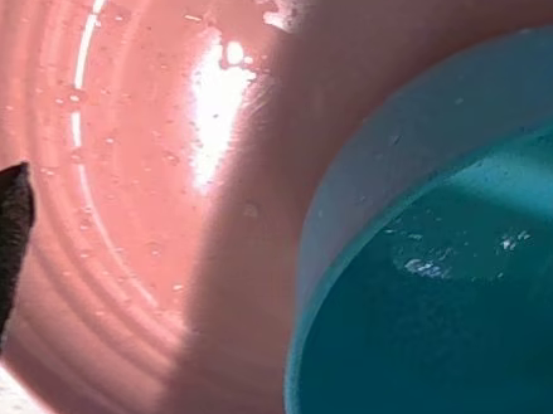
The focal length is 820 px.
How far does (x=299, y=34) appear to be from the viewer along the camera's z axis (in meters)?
0.170

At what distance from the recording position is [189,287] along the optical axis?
20.7 cm

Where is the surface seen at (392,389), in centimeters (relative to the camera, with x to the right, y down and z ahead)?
(2.6, 4.2, 18.7)

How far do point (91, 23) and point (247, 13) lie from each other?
0.031 metres

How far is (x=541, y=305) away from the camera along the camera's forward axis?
19.8 cm

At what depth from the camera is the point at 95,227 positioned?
0.629 ft

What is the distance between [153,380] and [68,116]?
0.074m

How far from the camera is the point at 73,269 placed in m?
0.194

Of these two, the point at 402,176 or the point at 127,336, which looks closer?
the point at 402,176

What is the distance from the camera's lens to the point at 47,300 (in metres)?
0.191

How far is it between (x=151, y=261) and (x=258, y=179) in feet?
0.114

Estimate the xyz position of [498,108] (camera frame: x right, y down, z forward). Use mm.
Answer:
(36, -16, 137)

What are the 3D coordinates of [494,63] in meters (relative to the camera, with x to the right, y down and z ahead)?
(0.040, -0.026, 0.156)

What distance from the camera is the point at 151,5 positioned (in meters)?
0.165

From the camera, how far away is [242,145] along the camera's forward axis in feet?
0.604

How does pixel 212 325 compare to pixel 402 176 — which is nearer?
pixel 402 176

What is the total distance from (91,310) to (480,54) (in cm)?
10.7

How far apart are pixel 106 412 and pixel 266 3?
10.5cm

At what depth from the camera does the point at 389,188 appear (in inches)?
5.41

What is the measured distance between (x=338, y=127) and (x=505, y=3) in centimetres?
4.2
